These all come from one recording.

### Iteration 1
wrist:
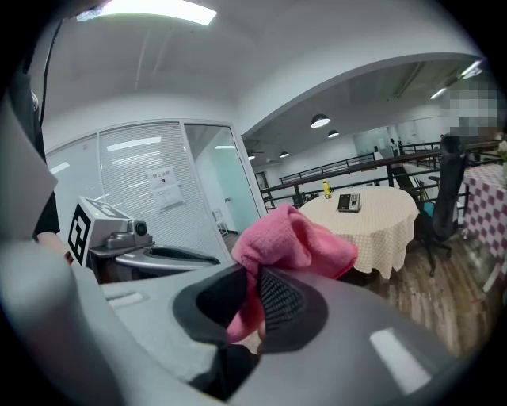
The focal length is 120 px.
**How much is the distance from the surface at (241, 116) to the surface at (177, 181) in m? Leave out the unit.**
1.76


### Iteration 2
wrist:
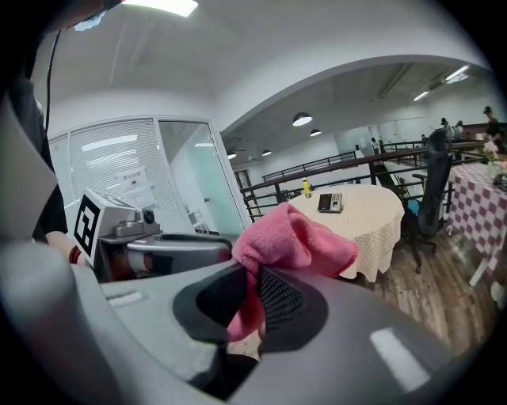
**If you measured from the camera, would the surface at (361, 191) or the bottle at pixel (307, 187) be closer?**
surface at (361, 191)

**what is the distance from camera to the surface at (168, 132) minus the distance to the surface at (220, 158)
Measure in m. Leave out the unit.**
-0.58

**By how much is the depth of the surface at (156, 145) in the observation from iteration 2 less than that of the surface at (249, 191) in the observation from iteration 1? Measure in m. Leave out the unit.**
1.10

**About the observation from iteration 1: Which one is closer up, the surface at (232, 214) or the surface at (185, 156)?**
surface at (185, 156)

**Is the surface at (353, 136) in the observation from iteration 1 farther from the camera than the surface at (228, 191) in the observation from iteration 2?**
Yes

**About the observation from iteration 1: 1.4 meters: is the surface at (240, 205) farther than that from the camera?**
Yes

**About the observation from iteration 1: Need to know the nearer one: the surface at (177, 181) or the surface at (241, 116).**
surface at (177, 181)

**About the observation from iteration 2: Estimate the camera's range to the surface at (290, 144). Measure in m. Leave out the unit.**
6.57

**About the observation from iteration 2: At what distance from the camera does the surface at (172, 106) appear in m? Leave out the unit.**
1.34

